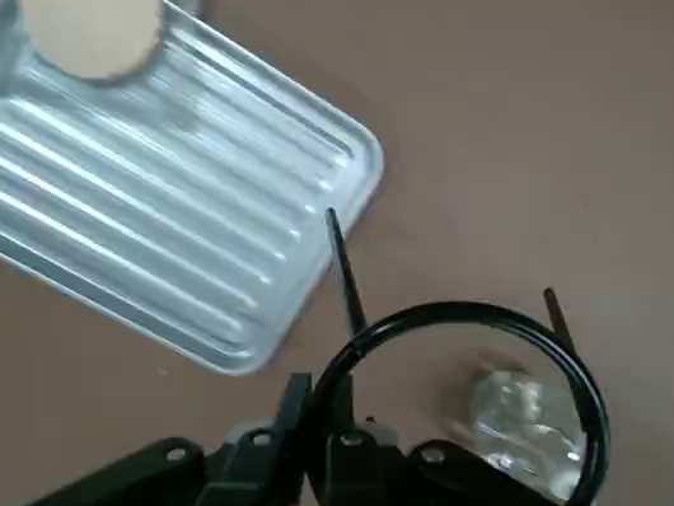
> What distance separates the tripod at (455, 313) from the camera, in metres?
0.132 metres from the camera.
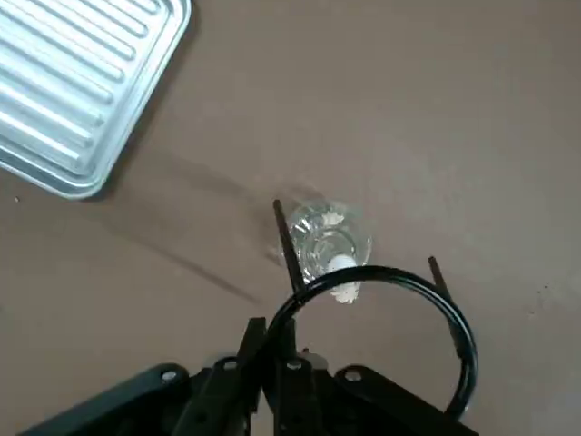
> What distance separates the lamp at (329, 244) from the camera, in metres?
0.335 metres from the camera.
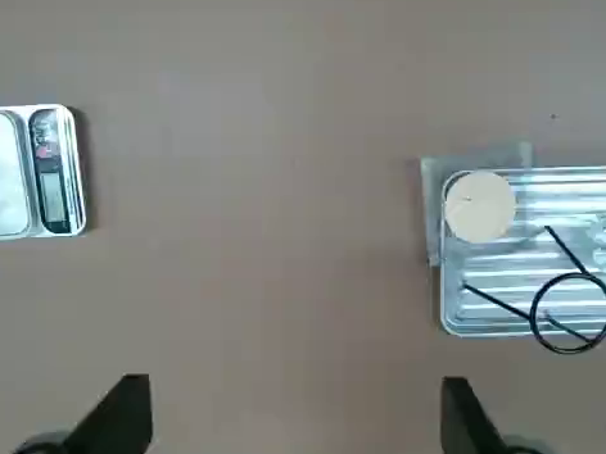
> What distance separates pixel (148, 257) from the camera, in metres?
0.598 metres from the camera.
